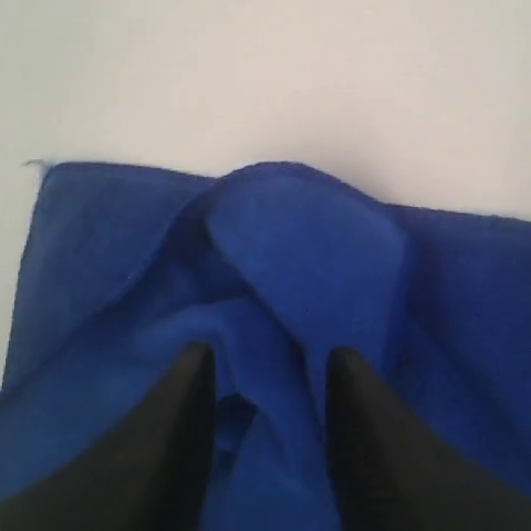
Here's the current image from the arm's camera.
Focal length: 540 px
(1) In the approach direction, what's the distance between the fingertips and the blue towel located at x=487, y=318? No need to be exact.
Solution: 6 cm
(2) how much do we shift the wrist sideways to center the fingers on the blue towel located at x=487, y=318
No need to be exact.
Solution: 8 cm to the right
